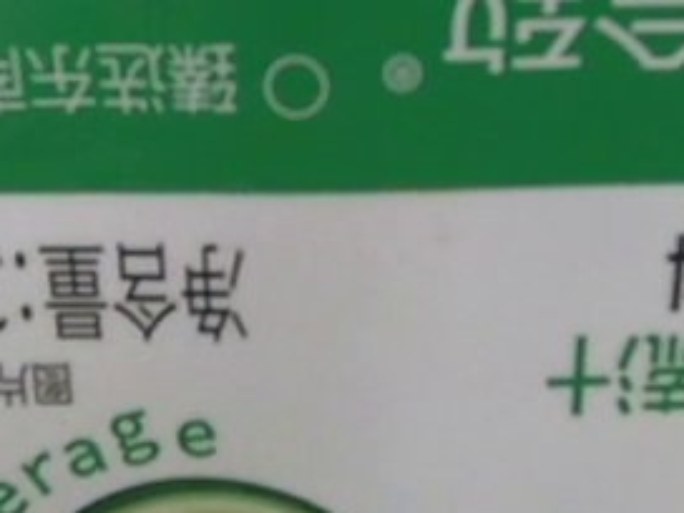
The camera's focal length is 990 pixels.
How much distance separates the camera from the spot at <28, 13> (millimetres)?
Looks like 43 millimetres.
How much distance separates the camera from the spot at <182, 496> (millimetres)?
Looks like 51 millimetres.
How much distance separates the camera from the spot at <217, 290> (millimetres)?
Looks like 47 millimetres.
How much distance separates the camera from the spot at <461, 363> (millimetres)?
Looks like 48 millimetres.
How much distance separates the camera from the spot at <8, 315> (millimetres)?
Looks like 48 millimetres.
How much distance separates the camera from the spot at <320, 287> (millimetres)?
Looks like 47 millimetres.
